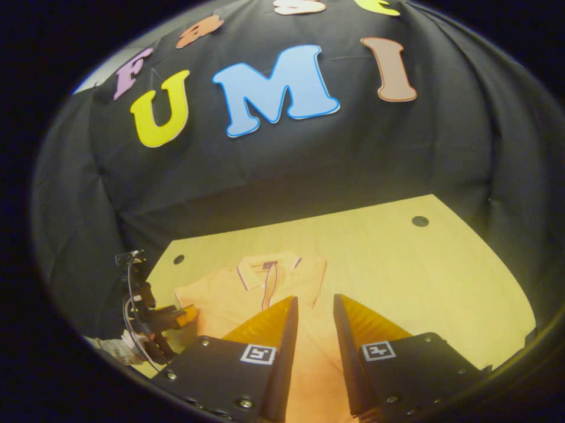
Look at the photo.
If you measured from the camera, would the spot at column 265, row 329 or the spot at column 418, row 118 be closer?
spot at column 265, row 329
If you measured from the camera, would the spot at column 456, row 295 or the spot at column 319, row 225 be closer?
spot at column 456, row 295
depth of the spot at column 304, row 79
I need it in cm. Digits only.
42.0
